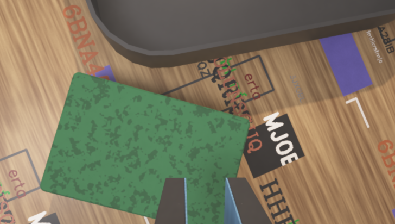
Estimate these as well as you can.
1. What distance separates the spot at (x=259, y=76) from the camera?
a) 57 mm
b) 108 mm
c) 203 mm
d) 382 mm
c)
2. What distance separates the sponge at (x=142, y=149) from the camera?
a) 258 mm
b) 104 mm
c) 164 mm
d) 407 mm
c)
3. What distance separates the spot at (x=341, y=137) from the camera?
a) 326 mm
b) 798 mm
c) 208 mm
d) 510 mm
c)
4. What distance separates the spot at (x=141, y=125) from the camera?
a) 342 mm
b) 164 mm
b)
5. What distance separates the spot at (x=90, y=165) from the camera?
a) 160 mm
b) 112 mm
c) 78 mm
a)
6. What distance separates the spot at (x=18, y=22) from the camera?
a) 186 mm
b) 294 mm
a)
